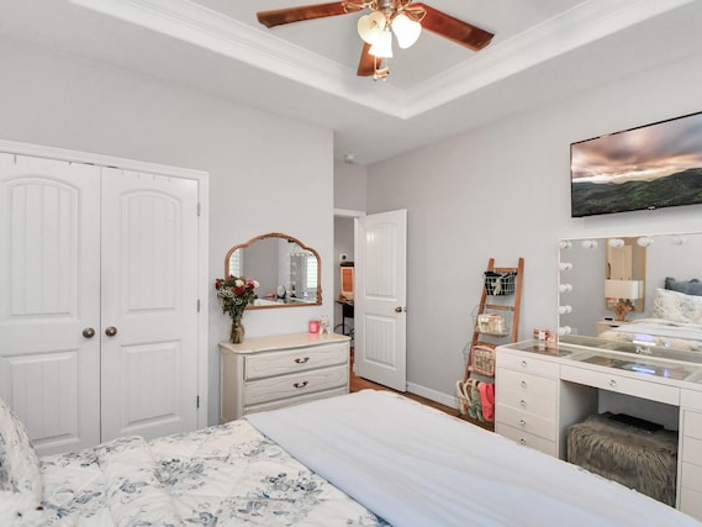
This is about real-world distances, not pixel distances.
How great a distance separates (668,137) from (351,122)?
90.2 inches

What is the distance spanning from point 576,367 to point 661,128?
1.56 metres

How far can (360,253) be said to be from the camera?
4.83 m

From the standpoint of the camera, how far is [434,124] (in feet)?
11.7

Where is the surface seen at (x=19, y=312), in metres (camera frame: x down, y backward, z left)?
(0.28, -2.40, 1.88)

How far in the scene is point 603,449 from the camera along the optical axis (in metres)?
2.29

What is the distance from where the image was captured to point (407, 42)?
5.54 feet

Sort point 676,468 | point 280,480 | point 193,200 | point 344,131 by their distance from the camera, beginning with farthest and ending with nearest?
point 344,131
point 193,200
point 676,468
point 280,480

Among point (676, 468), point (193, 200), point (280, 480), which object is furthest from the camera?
point (193, 200)

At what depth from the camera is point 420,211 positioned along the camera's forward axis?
4235mm

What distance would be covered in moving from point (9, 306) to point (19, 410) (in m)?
0.59

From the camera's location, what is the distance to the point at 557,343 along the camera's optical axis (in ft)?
9.69

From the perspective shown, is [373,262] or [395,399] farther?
[373,262]

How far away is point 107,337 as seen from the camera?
8.66ft

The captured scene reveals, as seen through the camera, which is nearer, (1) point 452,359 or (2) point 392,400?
(2) point 392,400

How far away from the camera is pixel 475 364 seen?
3.39 meters

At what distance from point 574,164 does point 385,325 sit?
8.04 ft

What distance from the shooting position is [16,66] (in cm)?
246

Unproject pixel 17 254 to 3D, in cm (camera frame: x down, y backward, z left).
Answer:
(-5, -239, 188)

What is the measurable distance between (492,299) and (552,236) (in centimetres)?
74

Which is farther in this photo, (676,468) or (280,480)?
(676,468)

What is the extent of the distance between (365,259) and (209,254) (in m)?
2.07

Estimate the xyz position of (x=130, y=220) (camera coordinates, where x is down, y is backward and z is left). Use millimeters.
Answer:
(-280, -2707, 1425)
